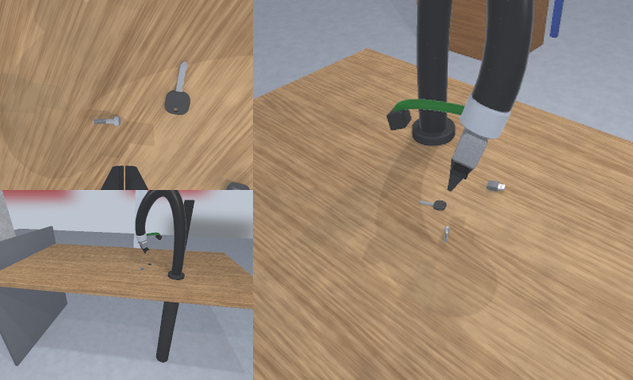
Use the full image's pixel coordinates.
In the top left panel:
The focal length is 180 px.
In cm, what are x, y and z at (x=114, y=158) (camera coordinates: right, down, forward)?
(-1.3, 6.8, 19.2)

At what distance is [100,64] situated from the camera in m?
0.169

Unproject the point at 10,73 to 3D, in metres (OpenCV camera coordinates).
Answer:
(-0.128, -0.024, 0.194)

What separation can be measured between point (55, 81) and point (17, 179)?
154mm

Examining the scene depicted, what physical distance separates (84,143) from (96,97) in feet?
0.184

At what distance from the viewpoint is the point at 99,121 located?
0.581 ft

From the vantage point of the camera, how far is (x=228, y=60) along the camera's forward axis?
0.145 meters

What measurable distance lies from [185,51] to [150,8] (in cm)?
4.6

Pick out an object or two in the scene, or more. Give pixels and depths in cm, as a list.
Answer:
- key (178, 95): 15.7 cm
- bolt (109, 121): 17.5 cm

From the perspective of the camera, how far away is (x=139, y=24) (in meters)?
0.152

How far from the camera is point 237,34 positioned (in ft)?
0.456

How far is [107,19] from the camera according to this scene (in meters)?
0.157

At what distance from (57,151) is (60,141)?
1.6 cm

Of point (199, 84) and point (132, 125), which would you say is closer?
point (199, 84)

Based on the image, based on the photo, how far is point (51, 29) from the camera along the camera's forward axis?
0.171m

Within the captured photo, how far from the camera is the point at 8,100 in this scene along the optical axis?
20.4cm
